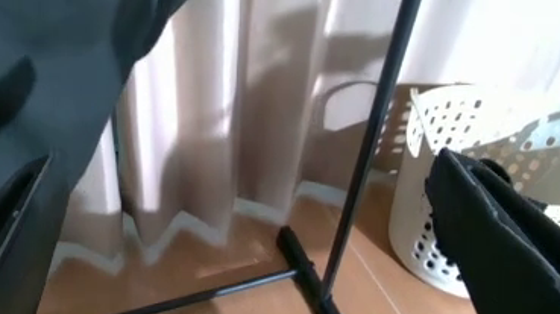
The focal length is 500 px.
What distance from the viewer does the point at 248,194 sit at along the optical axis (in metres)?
1.195

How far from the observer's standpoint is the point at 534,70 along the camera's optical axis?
133.0 centimetres

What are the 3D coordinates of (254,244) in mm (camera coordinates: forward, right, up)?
(1151, -64, -206)

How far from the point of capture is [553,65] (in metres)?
1.337

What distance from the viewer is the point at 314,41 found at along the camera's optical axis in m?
0.932

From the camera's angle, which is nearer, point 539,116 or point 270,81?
point 270,81

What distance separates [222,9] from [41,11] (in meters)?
0.522

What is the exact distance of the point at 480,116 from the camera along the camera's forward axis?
119.8 centimetres

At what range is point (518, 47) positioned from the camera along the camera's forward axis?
4.104ft

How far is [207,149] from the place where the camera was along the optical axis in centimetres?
98.7

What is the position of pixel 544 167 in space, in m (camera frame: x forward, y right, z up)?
(1.184, 0.582, -0.026)

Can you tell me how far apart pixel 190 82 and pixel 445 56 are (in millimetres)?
579

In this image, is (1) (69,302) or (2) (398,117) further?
(2) (398,117)

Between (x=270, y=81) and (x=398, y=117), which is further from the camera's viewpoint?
(x=398, y=117)

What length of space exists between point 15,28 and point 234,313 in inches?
32.40

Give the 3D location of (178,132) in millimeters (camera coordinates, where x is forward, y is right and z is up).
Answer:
(969, -204, 48)

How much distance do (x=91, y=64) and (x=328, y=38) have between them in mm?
728

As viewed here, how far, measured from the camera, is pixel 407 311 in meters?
1.065

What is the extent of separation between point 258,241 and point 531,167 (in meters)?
0.646

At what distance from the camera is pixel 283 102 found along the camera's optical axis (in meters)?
1.016

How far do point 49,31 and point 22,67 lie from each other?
1.26 inches
